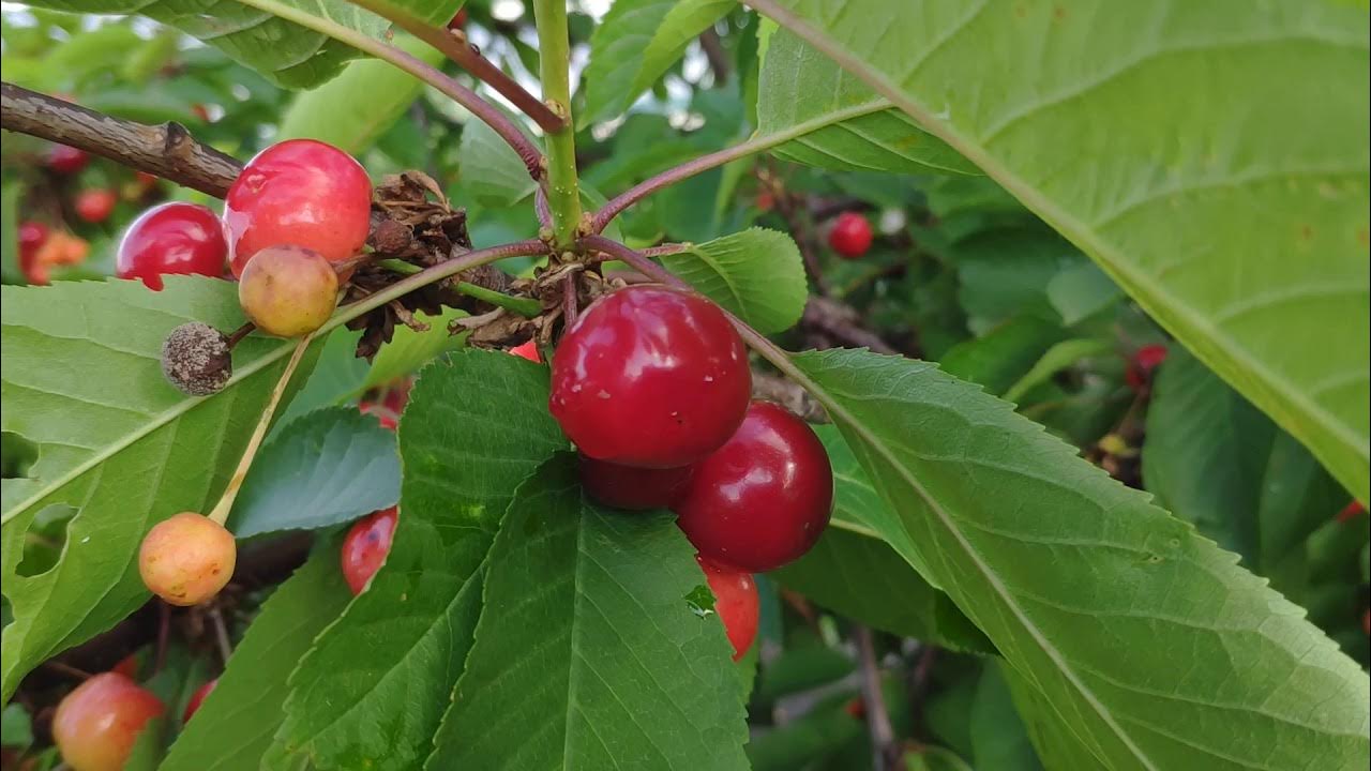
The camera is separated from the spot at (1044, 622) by 4.9 inches.
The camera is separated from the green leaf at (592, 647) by 4.9 inches.
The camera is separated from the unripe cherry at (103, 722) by 7.0 inches.
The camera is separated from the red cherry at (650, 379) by 4.6 inches.
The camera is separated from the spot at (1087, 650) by 4.9 inches.
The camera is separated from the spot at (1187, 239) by 3.7 inches.
